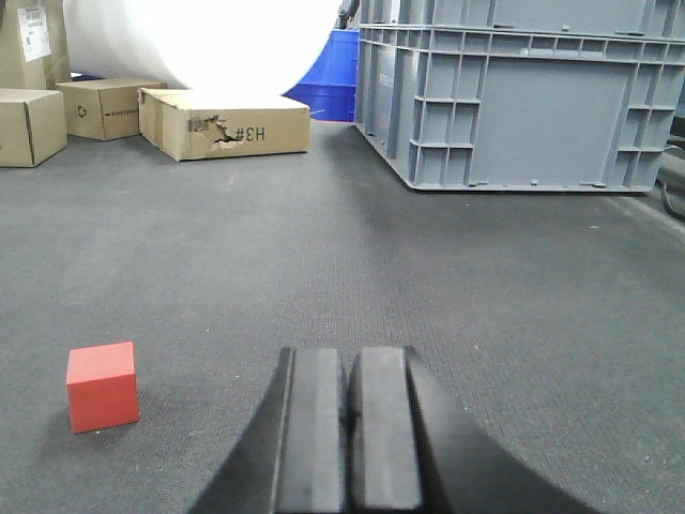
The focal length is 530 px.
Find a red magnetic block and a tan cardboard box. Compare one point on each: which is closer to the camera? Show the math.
Red magnetic block: pixel (101, 372), depth ≈ 30.9 cm
Tan cardboard box: pixel (32, 115), depth ≈ 78.5 cm
Comparison: 30.9 < 78.5
Closer to the camera: red magnetic block
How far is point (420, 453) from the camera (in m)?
0.079
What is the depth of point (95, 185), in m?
0.740
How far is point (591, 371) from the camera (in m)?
0.394
